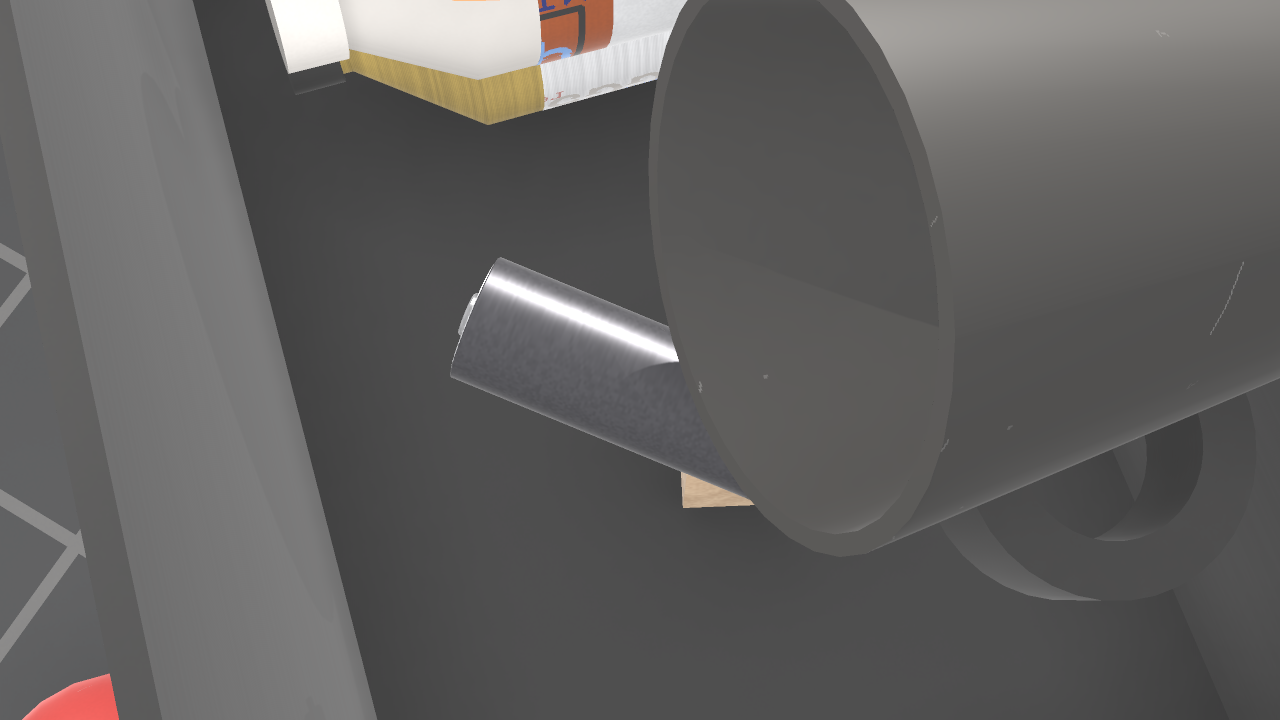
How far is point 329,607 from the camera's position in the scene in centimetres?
35.9

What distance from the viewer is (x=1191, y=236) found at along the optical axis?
0.650ft

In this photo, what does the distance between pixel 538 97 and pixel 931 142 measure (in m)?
0.241

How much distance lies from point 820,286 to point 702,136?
3.0 cm

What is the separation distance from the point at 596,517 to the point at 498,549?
25 millimetres

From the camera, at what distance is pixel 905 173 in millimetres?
257

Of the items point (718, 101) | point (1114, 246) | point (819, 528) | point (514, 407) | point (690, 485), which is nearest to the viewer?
point (1114, 246)

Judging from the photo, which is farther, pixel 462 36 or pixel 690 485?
pixel 690 485

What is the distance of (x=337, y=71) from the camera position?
40.9 centimetres

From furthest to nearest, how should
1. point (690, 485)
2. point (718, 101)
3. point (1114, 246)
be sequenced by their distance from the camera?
1. point (690, 485)
2. point (718, 101)
3. point (1114, 246)

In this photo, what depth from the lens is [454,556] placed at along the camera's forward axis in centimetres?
40.3

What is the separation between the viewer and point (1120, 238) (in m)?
0.192

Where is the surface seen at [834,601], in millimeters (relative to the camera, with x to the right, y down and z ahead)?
(47, 58, 400)

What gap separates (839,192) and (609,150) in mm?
194

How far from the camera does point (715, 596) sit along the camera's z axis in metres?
0.400

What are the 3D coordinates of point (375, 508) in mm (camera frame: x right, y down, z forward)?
(-65, 36, 407)

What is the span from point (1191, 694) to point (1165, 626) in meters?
0.017

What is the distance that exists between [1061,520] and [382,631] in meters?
0.167

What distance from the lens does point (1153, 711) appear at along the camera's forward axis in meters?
0.391

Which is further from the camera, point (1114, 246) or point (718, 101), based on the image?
point (718, 101)

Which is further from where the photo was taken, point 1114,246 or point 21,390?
point 21,390

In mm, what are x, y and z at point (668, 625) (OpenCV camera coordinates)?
(7, 64, 398)

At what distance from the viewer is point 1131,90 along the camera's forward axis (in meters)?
0.197
